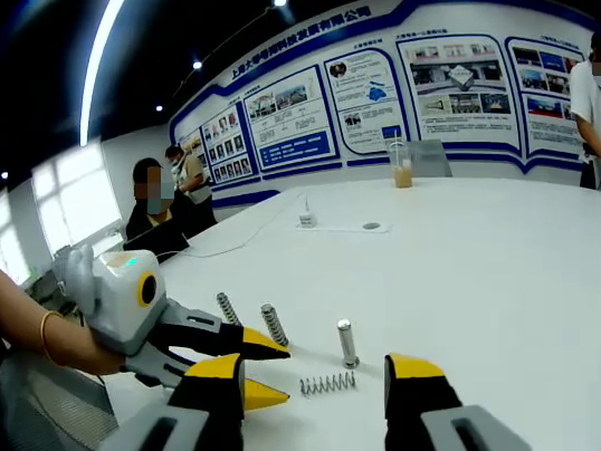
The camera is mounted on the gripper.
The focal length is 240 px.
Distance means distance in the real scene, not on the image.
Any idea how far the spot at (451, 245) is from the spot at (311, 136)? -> 2.35 m
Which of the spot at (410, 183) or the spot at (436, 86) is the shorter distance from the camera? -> the spot at (410, 183)
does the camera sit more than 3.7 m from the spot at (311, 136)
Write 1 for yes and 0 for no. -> 0
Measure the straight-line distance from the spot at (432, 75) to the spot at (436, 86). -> 0.11 m
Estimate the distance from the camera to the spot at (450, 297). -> 0.24 m
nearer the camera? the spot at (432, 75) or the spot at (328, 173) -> the spot at (432, 75)
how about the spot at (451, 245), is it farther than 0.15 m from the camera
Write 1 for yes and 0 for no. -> 1
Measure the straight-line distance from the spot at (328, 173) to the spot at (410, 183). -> 1.80 m
